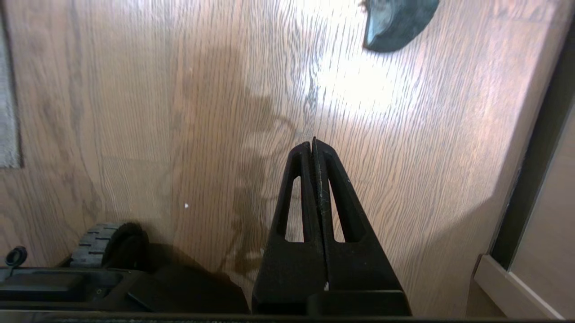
Okay, point (396, 251) versus the cloth at (397, 19): which one's closer to the camera?
a. the cloth at (397, 19)
b. point (396, 251)
a
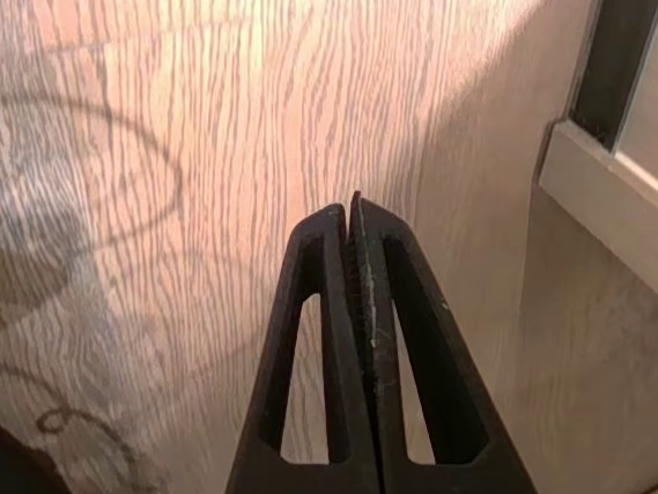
Okay, point (560, 343) versus point (519, 113): which one's closer to the camera?
a. point (560, 343)
b. point (519, 113)
b
